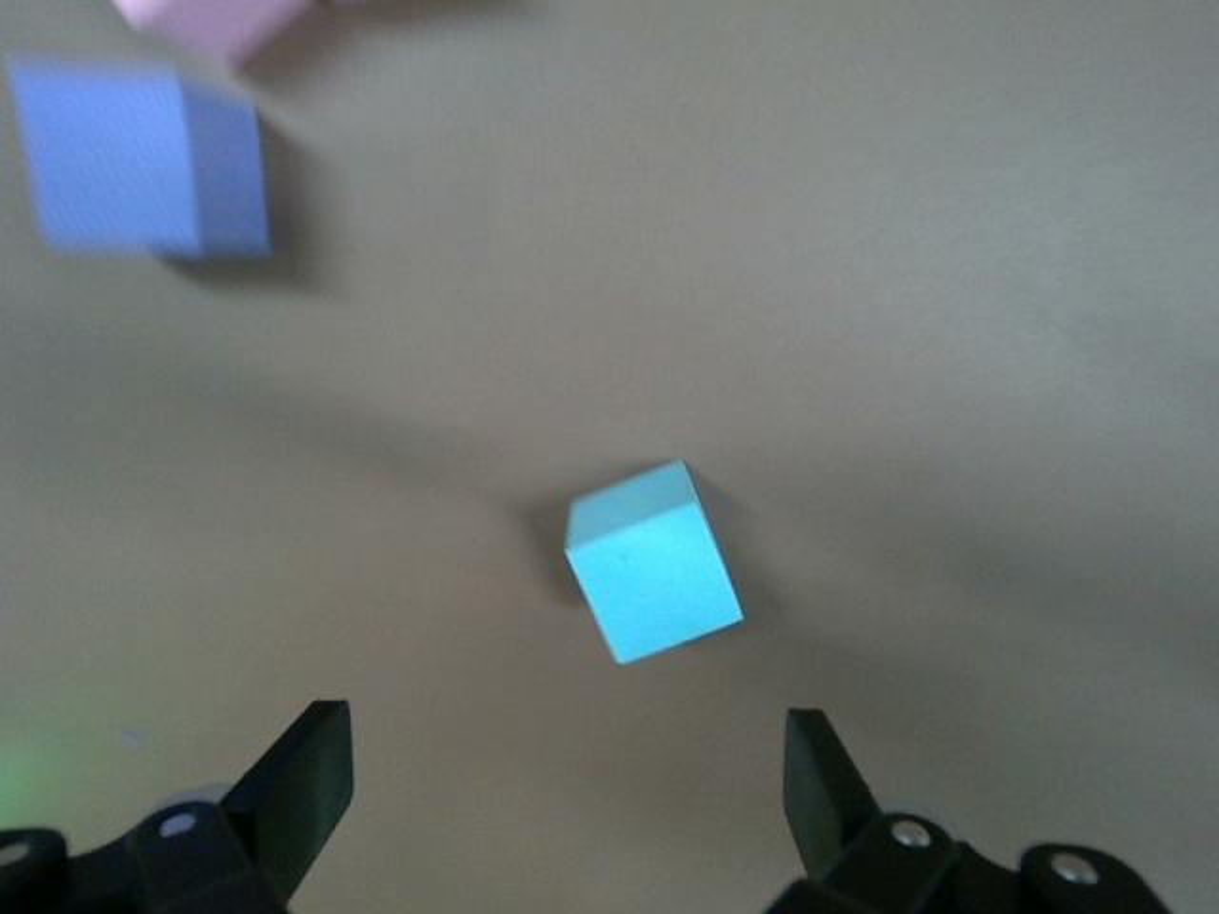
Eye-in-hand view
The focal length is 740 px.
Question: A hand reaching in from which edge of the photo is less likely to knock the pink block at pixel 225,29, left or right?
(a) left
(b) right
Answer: b

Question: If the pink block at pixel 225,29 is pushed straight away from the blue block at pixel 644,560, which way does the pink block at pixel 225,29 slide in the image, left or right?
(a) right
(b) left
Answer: b

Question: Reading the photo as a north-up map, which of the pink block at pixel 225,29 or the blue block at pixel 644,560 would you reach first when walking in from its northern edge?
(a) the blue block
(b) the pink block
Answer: b

